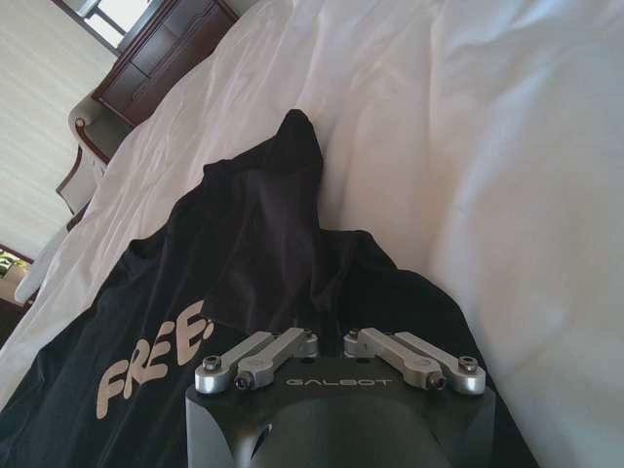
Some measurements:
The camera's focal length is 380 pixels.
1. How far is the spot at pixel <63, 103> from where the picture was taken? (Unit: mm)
About 3204 millimeters.
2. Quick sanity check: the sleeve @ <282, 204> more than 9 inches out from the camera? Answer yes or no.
yes
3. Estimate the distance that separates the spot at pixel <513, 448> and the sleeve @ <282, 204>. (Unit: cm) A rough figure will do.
Estimated: 23 centimeters.
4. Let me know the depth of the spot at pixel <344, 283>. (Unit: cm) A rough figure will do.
22 centimeters, roughly.
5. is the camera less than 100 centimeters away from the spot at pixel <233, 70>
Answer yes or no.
yes
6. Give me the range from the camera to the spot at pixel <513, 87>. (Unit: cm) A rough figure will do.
22 centimeters or so.
